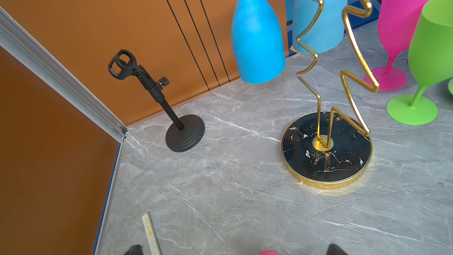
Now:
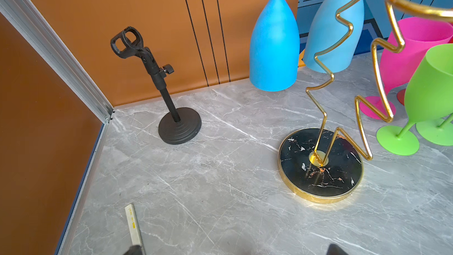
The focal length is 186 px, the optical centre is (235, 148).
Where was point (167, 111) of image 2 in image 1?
[171, 121]
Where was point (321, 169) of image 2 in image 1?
[326, 153]
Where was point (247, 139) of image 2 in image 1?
[249, 135]
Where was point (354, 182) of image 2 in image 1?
[363, 162]
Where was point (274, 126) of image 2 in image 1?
[276, 118]
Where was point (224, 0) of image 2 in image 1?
[209, 3]
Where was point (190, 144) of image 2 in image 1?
[196, 149]
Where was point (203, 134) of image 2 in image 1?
[207, 137]
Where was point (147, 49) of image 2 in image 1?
[140, 67]
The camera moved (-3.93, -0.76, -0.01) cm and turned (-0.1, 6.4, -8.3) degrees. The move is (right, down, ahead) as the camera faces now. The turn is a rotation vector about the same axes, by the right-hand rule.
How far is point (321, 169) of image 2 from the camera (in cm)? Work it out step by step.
Match in image 1: (326, 153)
Lens distortion: small
With the camera's turn undone = (326, 153) rotated by (0.1, -6.4, 8.3) degrees = (300, 163)
Disparity in x = 300 − 321 = -21 px
Pixels from centre = 300 − 235 = 65 px
Depth = (focal length × move right − pixels from centre × move ahead) / disparity = (186 × (-3.93) − 65 × (-0.01)) / (-21) = (-730.98 − (-0.65)) / (-21) = -730.33 / (-21) = 34.8 cm
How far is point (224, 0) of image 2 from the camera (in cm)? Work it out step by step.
Match in image 1: (209, 3)
Lens distortion: small, but non-square pixels can throw off triangulation
Depth by eye ≈ 44.9 cm
